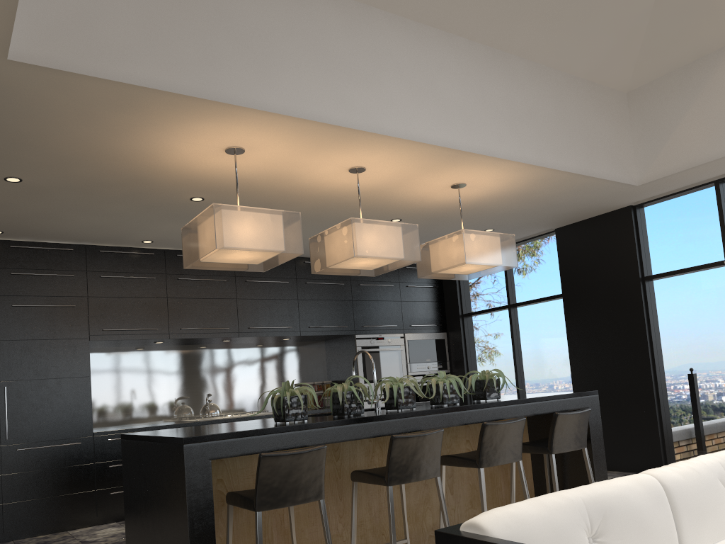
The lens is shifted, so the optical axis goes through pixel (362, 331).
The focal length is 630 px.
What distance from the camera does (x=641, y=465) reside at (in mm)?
5856

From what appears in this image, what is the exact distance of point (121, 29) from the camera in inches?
116

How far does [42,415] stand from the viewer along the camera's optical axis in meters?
5.32

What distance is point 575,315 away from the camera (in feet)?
21.1

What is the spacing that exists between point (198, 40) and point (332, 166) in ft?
4.27

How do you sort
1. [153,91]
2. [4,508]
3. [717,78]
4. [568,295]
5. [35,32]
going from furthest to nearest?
[568,295], [4,508], [717,78], [153,91], [35,32]

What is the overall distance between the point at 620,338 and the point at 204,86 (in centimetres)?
455

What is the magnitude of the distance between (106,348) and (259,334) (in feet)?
5.04

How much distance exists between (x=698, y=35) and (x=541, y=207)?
1753mm

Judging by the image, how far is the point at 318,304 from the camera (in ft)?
23.0

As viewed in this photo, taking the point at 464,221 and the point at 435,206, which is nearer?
the point at 435,206

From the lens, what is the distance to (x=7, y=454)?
514cm

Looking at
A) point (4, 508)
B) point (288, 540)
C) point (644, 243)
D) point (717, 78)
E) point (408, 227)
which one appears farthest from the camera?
point (644, 243)

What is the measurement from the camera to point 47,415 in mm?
5339

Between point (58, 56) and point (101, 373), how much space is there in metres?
4.07

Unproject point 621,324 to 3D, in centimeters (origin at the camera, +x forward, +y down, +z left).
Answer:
(600, -8, -249)

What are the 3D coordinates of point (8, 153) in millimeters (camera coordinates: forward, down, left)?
(3603, -1029, 2039)

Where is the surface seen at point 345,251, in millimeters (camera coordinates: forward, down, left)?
(3985, -515, 111)

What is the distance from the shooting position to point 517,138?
14.7 feet

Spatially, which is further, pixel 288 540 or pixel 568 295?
pixel 568 295

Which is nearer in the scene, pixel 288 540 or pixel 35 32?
pixel 35 32

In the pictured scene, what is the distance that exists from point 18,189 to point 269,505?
112 inches

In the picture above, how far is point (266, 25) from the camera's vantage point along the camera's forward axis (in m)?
3.40
